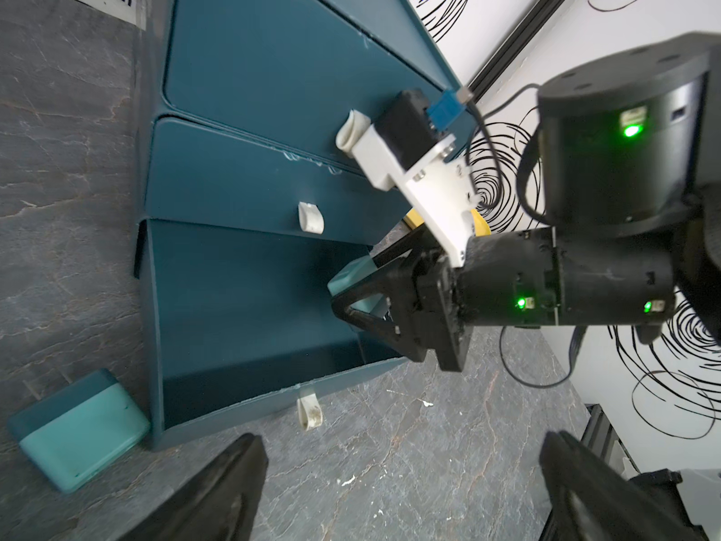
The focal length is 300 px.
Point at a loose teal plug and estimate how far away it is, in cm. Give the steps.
Position in the image: (79, 428)
Edge pixels: (54, 394), (108, 466)
Span in the image = √((108 - 54)² + (466 - 394)²) = 90 px
Real span ≈ 4.6 cm
Distance from the camera = focal length × real span / span in the image = 300 × 4.6 / 90 = 15.3 cm
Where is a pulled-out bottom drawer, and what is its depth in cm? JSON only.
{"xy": [254, 327], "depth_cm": 26.9}
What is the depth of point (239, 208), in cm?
20.1
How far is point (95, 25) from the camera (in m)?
0.326
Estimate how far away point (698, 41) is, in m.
0.109
